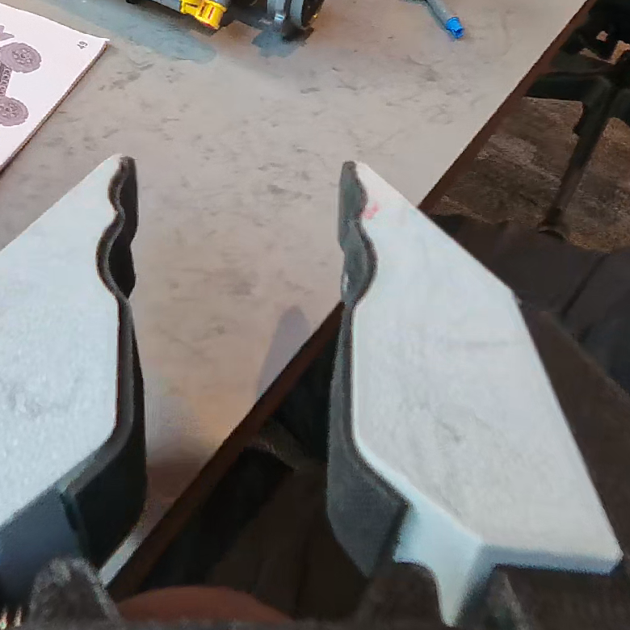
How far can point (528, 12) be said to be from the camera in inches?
13.03

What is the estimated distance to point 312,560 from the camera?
0.810 ft

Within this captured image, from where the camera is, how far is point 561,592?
0.219ft

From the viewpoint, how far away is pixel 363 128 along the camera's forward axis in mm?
236

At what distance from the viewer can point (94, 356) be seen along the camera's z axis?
0.269ft

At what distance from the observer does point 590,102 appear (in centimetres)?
135.6

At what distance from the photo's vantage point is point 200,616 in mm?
127

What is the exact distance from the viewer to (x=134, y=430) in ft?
0.251

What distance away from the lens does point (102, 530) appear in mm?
74
